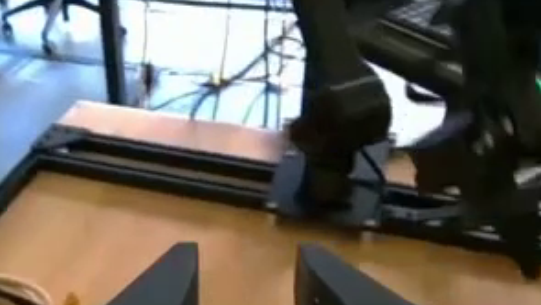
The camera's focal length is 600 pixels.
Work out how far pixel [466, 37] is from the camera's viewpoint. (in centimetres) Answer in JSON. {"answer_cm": 46.8}
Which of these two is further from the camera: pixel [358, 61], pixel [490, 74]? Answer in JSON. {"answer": "pixel [358, 61]"}
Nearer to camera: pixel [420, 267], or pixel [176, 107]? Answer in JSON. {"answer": "pixel [420, 267]"}
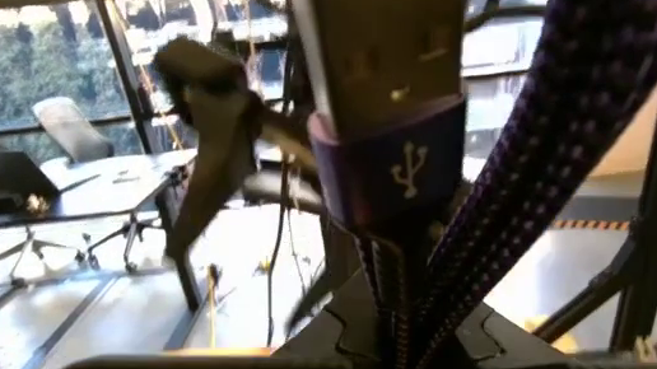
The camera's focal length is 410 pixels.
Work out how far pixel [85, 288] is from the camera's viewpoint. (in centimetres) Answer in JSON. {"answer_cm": 268.3}
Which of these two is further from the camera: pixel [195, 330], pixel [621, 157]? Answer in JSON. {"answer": "pixel [621, 157]"}
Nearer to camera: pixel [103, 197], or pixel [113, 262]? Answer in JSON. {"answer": "pixel [103, 197]"}
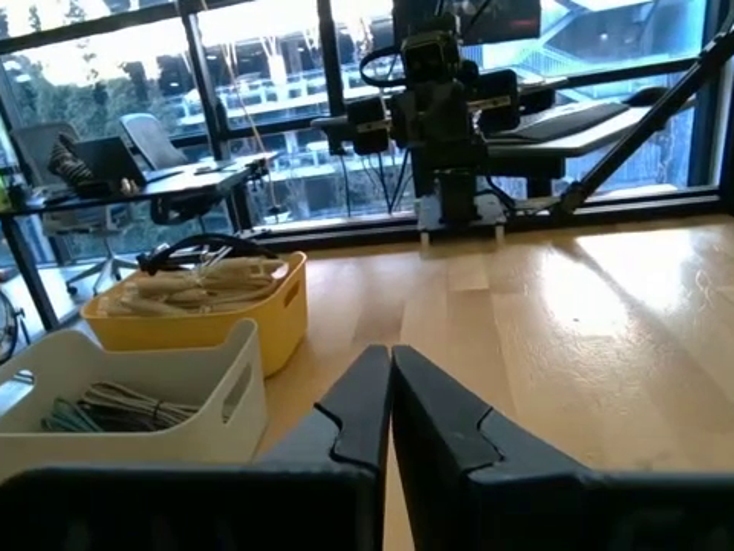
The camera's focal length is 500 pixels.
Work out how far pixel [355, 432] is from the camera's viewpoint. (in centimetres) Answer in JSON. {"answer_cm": 6.6}
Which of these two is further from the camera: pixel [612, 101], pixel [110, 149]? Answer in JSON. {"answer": "pixel [110, 149]"}
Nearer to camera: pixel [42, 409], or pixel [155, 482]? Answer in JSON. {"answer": "pixel [155, 482]"}
